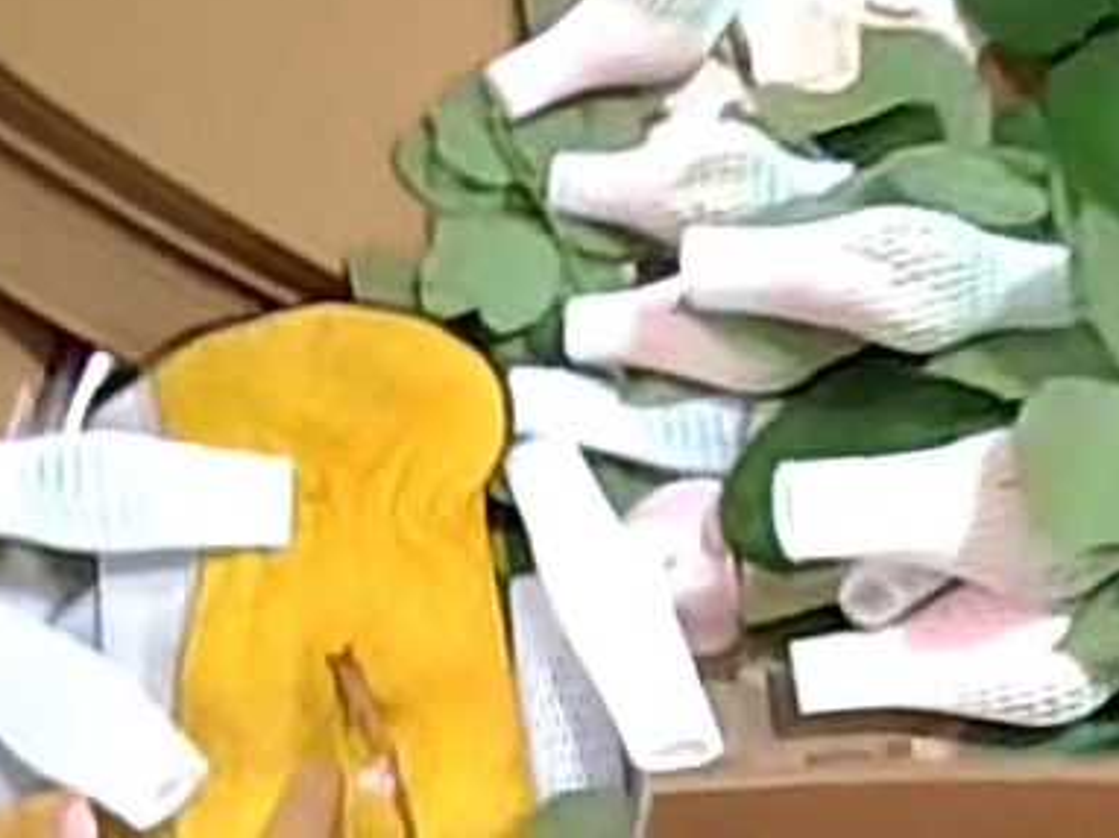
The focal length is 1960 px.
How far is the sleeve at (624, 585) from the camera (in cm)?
45.7
